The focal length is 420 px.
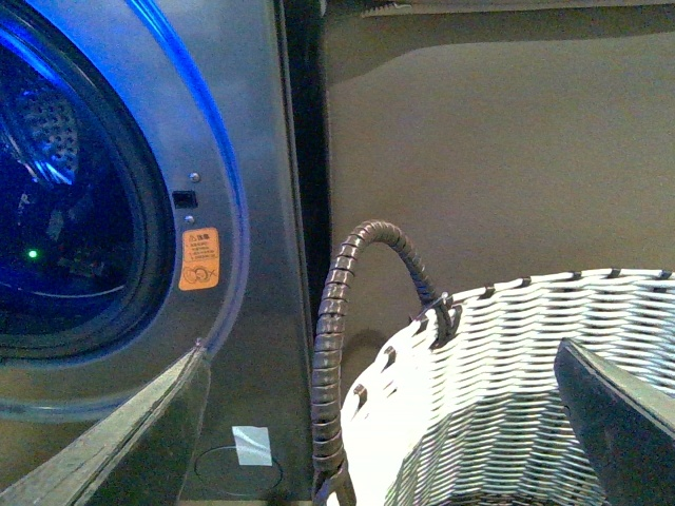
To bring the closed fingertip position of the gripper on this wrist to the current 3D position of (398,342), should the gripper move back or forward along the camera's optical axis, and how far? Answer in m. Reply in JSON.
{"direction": "forward", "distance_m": 0.141}

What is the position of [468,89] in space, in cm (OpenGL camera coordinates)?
(9.5, 12.3, -30.4)

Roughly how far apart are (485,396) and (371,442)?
0.179m

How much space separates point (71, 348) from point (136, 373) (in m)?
0.073

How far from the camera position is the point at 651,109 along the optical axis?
308 millimetres

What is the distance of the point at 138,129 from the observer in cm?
31.2

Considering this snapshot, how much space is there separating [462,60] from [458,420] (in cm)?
28.4

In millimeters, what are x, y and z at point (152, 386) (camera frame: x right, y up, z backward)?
(-36, -25, -81)

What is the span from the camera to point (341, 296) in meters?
0.176

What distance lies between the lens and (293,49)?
30.1 centimetres

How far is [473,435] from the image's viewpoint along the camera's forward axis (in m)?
0.374

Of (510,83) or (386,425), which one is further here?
(510,83)

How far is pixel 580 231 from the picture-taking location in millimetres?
359

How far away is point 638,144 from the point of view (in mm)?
321

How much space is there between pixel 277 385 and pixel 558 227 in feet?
1.002

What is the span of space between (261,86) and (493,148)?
7.08 inches

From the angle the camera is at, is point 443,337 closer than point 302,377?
Yes

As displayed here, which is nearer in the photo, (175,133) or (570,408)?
(570,408)

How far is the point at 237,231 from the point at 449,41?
0.214 meters

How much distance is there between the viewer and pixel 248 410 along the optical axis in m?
0.453

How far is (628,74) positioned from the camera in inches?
11.73

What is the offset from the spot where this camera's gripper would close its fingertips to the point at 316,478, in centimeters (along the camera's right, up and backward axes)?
(-1.6, -6.5, -6.6)

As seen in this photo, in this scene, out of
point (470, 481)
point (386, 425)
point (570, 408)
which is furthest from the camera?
point (470, 481)

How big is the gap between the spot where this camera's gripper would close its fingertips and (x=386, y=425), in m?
0.155

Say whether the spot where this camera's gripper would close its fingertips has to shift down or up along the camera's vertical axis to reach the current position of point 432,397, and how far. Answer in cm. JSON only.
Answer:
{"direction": "down", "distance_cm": 8.2}

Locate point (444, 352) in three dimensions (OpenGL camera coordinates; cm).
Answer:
(7.5, -6.6, -29.4)

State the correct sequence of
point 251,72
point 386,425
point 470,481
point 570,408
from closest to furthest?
point 570,408 → point 386,425 → point 251,72 → point 470,481
